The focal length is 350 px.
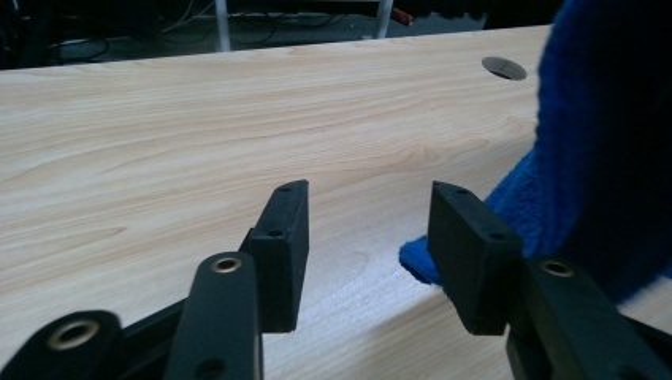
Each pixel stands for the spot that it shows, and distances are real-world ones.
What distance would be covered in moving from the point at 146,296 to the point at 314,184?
111 millimetres

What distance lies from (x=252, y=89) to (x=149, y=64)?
9.2cm

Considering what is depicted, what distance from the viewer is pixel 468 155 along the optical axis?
0.263 meters

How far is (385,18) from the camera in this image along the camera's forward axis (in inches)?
62.64

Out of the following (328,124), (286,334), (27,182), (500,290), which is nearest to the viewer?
(500,290)

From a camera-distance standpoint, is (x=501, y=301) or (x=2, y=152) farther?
(x=2, y=152)

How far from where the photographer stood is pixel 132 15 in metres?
1.223

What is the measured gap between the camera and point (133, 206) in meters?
0.194

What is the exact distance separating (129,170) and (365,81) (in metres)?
0.206

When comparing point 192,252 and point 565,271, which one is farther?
point 192,252

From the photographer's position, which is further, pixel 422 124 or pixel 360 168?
pixel 422 124

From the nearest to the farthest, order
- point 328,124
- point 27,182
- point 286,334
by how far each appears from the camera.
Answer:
point 286,334
point 27,182
point 328,124

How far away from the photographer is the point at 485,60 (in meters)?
0.380

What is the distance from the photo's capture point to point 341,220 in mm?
206

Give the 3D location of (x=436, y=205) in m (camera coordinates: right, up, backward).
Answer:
(0.029, -0.004, -0.100)

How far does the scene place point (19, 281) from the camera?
0.158 meters

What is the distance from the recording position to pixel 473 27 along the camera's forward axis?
2.243m

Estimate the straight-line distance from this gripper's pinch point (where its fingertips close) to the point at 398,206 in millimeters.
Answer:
110

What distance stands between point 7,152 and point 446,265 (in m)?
0.260

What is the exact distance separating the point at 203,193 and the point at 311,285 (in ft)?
0.286

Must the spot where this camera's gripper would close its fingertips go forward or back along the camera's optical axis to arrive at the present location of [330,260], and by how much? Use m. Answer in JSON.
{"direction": "forward", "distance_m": 0.073}

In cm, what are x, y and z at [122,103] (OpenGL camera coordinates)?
(-15.7, 6.4, -25.1)

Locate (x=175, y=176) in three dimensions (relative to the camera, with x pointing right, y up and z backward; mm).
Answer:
(-100, 9, -212)

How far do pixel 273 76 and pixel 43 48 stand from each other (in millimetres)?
1432

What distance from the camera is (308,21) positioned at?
1.869 meters

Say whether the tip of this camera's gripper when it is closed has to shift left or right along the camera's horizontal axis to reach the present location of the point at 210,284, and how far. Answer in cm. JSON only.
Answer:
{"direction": "left", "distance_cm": 3.3}

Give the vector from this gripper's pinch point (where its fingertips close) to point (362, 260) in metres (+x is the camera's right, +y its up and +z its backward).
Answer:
(0.005, -0.031, -0.076)
